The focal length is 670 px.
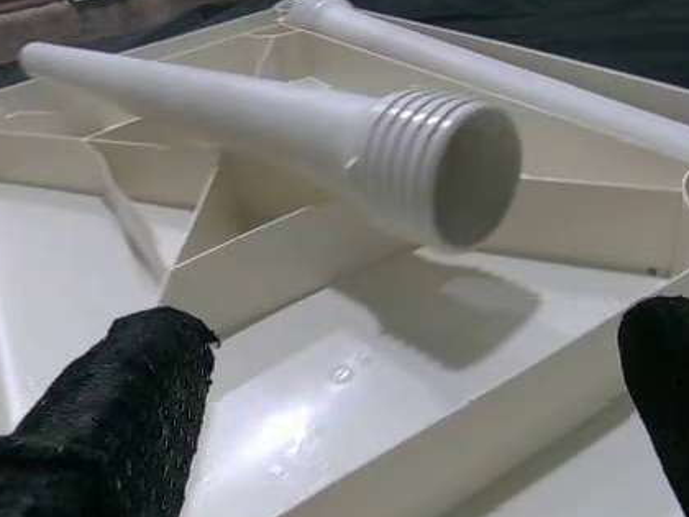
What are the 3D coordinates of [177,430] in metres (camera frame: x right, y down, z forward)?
(-0.020, 0.021, 0.083)

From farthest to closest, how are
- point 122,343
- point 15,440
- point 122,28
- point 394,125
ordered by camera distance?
point 122,28
point 394,125
point 122,343
point 15,440

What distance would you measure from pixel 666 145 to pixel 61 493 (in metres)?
0.240

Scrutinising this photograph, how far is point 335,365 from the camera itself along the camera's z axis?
199 millimetres

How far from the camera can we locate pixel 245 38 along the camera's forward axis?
0.445 m

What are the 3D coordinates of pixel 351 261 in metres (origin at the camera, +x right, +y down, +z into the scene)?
(0.003, 0.001, 0.237)

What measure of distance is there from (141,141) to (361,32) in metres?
0.184

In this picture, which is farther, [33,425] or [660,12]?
[660,12]

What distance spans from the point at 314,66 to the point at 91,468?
41.3 centimetres

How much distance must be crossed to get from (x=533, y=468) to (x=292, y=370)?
0.077 m

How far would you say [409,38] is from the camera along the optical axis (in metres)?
0.406

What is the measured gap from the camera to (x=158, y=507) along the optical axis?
0.074 metres

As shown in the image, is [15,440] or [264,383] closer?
[15,440]

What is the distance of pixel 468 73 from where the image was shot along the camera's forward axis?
346mm

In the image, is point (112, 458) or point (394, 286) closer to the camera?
point (112, 458)

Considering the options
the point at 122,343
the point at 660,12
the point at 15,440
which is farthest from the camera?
the point at 660,12

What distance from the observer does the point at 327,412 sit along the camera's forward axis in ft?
0.600

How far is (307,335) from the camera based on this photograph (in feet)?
0.700

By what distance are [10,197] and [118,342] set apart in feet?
1.025

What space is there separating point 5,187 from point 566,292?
0.990 feet

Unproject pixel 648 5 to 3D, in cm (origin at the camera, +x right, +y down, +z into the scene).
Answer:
(22.8, -18.9, 49.7)

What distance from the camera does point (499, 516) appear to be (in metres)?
0.144

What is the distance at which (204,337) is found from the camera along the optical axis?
9.7cm
